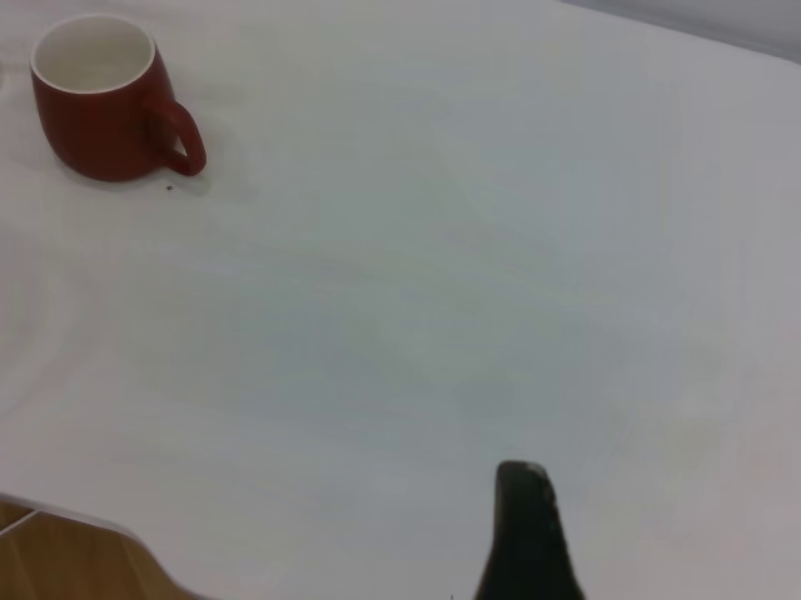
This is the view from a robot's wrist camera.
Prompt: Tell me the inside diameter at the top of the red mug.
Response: 3.1 inches

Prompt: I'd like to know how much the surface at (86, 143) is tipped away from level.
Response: 88 deg

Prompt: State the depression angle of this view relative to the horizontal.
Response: 58 deg

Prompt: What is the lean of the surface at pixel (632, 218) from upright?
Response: 90 deg

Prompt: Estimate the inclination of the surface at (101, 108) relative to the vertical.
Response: 9 deg

